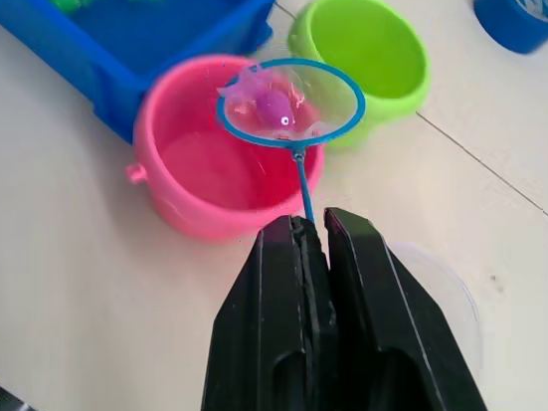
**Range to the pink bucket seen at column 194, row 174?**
0.292 m

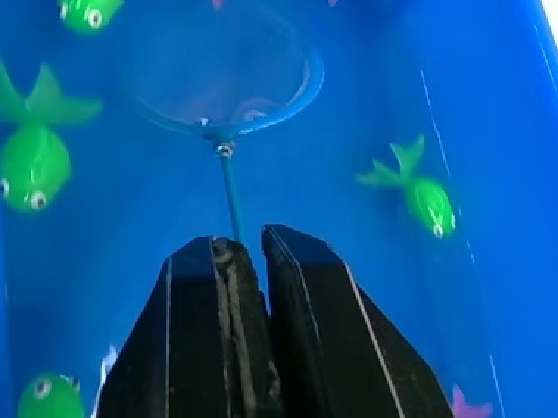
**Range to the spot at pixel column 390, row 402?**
0.061 m

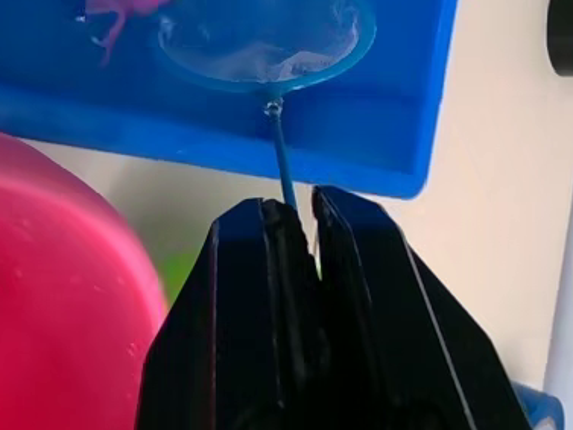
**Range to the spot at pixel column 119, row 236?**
0.127 m

